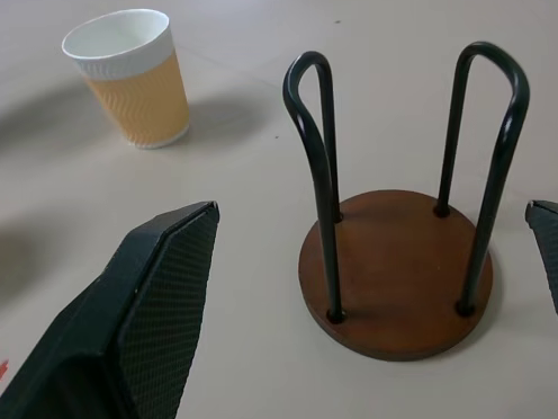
Can u tell how long the paper cup is
(1) 15.2 cm (2) 22.7 cm (3) 6.9 cm (4) 10.3 cm
-> 4
What gripper opening do I need for the paper cup?
(1) 3.6 cm (2) 16.8 cm (3) 6.0 cm (4) 10.0 cm
-> 3
What distance is the paper cup from the camera at?
(1) 65.6 cm (2) 31.1 cm
-> 2
